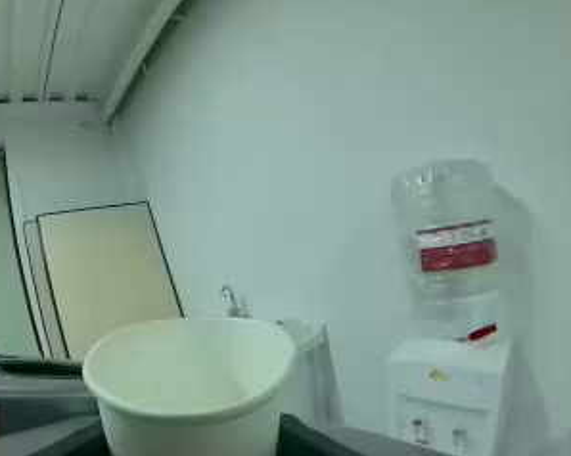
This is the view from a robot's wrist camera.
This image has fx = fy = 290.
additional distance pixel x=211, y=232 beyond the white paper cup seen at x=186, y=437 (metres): 1.58
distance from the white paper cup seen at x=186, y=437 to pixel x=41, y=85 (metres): 2.87
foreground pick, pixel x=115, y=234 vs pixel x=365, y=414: pixel x=365, y=414
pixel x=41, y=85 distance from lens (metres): 1.76
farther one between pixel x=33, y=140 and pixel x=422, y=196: pixel x=33, y=140
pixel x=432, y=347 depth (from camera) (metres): 0.73
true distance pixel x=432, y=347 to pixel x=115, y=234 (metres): 1.99
